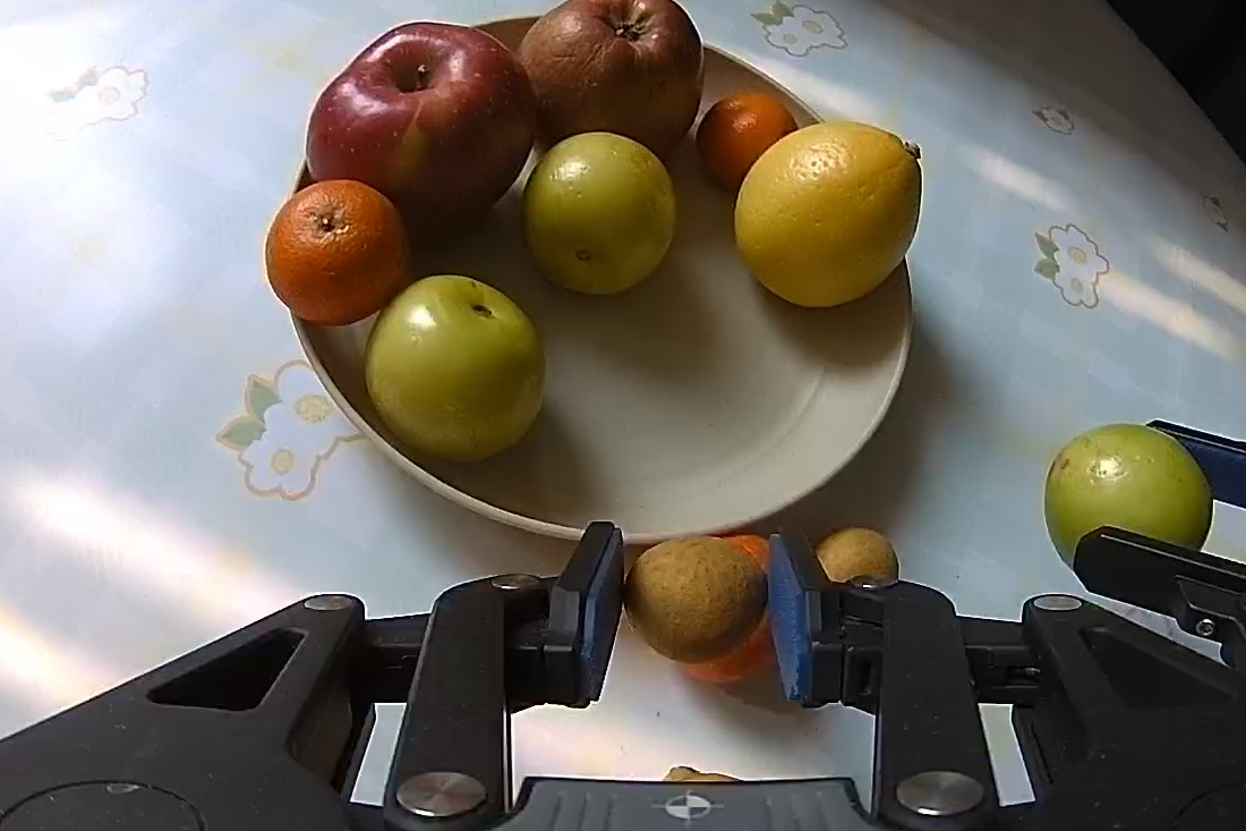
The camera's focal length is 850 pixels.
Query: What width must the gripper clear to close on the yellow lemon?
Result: roughly 0.057 metres
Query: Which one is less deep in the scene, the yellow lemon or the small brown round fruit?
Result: the small brown round fruit
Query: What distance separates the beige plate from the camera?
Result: roughly 0.252 metres
